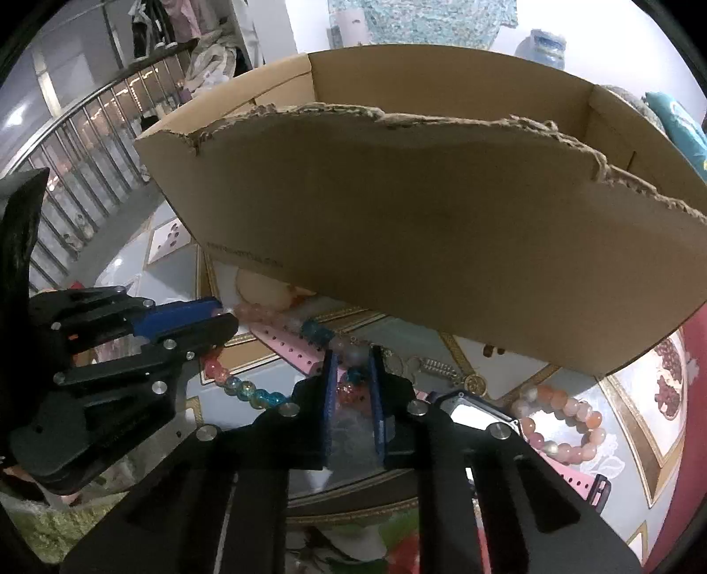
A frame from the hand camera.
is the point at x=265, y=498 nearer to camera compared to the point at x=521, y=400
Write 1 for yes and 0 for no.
1
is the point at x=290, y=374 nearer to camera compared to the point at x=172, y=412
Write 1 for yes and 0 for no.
0
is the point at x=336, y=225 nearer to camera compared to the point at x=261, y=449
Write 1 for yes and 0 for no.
0
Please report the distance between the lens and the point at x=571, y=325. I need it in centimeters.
8.3
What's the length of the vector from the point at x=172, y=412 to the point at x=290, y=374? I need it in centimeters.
6.5
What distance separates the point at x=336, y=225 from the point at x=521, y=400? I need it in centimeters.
12.0
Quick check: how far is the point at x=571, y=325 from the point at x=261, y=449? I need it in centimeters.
11.9
